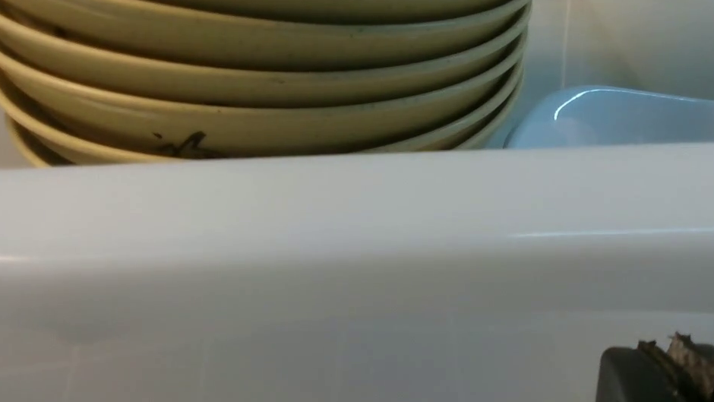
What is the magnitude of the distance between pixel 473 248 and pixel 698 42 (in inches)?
13.25

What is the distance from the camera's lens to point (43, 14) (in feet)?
0.62

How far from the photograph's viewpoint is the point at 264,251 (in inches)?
4.32

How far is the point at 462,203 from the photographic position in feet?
0.37

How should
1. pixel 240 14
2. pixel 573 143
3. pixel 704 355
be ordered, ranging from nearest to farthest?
pixel 704 355 < pixel 240 14 < pixel 573 143

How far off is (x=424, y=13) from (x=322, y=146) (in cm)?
4.7

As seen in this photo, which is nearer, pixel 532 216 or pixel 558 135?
pixel 532 216

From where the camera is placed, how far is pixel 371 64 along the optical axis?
0.19 meters

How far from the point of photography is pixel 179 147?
0.20m

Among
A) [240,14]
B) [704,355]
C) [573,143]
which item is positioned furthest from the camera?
[573,143]

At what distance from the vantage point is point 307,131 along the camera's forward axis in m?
0.20

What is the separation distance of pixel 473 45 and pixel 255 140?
7.4 cm

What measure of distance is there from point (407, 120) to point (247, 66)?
0.163ft

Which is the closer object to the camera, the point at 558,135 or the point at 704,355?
the point at 704,355

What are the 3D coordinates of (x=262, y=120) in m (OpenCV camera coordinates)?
(-0.026, -0.022, 0.190)

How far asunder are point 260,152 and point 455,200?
98 millimetres

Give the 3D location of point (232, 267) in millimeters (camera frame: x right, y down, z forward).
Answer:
(-20, 11, 110)

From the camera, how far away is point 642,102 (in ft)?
0.88

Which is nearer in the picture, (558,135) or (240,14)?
(240,14)

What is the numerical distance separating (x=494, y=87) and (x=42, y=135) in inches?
5.61

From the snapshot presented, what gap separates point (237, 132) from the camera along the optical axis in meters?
0.19

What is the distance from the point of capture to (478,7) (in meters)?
0.21

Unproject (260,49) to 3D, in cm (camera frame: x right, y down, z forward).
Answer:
(-2.5, -3.9, 18.2)
